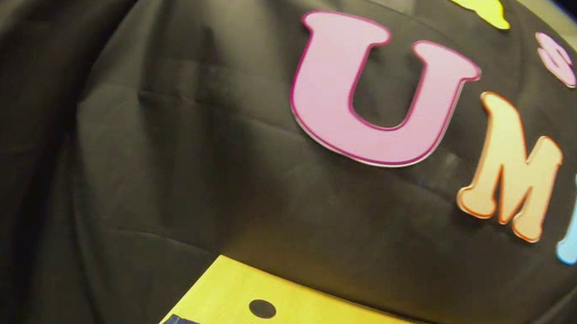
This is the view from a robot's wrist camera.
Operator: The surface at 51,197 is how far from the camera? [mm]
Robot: About 499mm from the camera.
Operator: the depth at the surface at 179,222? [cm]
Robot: Approximately 57.1cm.
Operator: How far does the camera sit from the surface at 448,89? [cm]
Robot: About 44.2cm.
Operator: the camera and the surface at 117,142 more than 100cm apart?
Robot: No.
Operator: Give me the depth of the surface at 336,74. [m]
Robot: The depth is 0.473m.
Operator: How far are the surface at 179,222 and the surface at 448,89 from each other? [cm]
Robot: The distance is about 65.2cm.
